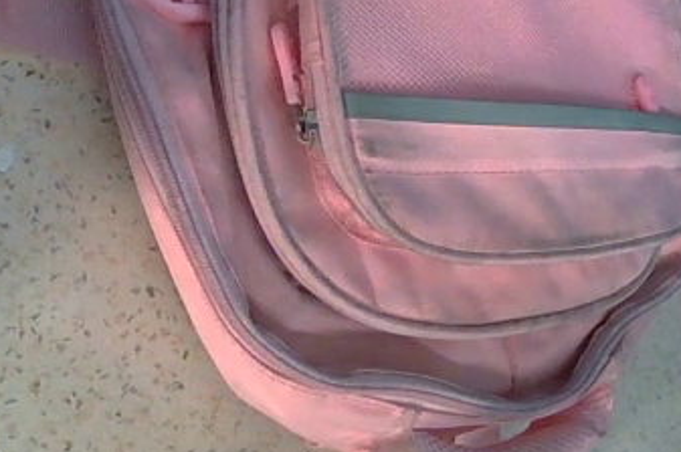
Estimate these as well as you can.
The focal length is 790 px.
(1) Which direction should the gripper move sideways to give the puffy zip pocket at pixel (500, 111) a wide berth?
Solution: Left.
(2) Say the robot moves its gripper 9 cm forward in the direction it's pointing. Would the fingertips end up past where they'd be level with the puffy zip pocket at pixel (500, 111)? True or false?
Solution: False.
